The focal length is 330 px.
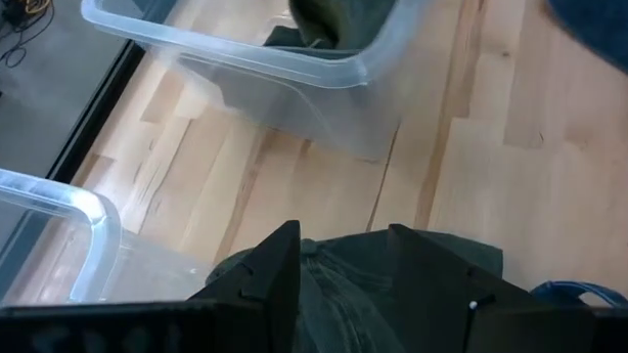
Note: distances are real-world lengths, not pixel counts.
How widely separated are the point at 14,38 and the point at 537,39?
324.3cm

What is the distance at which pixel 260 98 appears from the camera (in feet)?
0.957

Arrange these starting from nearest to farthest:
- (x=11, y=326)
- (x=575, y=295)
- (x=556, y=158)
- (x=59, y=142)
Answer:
(x=11, y=326), (x=575, y=295), (x=556, y=158), (x=59, y=142)

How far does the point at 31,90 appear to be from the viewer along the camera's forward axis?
2093 millimetres

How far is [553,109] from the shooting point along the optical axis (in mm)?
274

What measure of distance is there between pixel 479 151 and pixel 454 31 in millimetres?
137

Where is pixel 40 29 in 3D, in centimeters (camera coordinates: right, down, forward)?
(-192.7, -103.7, 233.9)

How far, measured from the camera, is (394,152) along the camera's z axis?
0.982ft

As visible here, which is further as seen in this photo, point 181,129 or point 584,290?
point 181,129

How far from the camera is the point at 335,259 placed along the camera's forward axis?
0.261 m

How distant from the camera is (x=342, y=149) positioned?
1.034 ft

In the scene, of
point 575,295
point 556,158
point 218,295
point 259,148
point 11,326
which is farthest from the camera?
point 259,148

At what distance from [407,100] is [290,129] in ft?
0.382

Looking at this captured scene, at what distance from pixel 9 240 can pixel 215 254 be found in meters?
0.245

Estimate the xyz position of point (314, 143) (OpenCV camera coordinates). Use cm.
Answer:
(0.1, -3.2, 32.6)

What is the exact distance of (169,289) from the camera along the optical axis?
0.309 m

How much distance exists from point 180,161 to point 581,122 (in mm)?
379

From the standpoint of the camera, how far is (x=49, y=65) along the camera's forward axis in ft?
7.046

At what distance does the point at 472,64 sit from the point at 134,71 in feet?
1.362

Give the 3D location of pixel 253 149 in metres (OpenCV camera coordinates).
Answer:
(-0.063, -0.027, 0.344)

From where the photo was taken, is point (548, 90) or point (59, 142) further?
point (59, 142)

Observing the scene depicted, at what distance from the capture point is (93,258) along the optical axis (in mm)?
165

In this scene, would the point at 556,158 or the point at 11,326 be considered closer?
the point at 11,326
